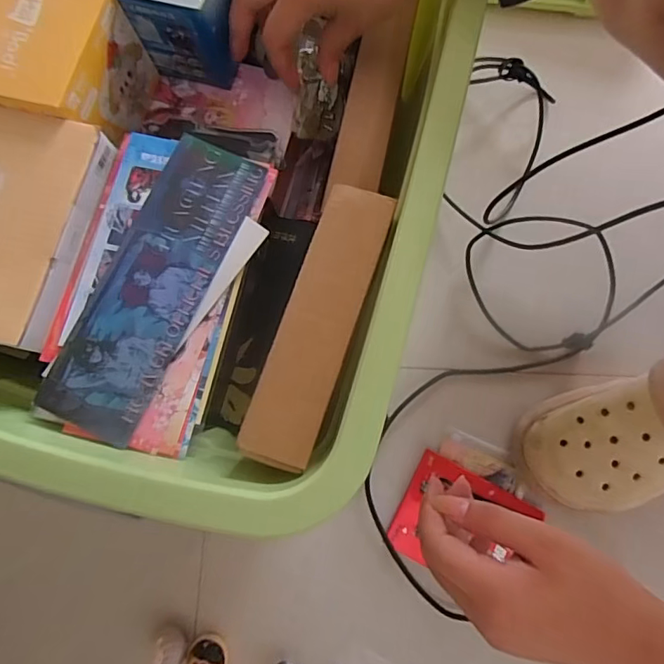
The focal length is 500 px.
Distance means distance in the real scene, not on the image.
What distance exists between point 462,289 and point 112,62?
0.38 metres

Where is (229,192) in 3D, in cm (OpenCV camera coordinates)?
(-6.2, -8.6, 29.7)

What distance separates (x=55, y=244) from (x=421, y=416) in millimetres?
364

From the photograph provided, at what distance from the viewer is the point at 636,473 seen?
1.455 ft

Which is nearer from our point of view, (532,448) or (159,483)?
(159,483)

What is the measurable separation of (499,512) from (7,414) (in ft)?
0.94

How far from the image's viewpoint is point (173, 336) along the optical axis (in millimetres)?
288

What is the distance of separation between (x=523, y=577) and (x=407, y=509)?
0.24m

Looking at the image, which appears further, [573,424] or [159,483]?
[573,424]

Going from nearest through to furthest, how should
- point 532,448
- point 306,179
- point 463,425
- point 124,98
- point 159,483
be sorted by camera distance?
point 159,483 → point 124,98 → point 306,179 → point 532,448 → point 463,425

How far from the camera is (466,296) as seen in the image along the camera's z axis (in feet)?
1.75

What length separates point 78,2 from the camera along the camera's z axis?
11.65 inches

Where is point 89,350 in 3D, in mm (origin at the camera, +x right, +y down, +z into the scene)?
(-137, 9, 287)

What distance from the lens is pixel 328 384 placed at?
0.894 feet

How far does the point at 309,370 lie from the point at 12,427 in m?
0.16

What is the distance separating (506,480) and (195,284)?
1.228 feet

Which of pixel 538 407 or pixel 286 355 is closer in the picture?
pixel 286 355

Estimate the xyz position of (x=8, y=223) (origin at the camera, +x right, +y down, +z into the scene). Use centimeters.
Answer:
(-18.8, -6.4, 28.8)

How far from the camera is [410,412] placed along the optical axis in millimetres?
516

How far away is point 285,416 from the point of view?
0.27 m

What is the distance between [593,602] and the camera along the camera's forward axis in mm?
267

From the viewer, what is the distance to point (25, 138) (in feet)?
0.96

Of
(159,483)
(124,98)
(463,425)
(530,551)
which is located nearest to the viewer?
(159,483)
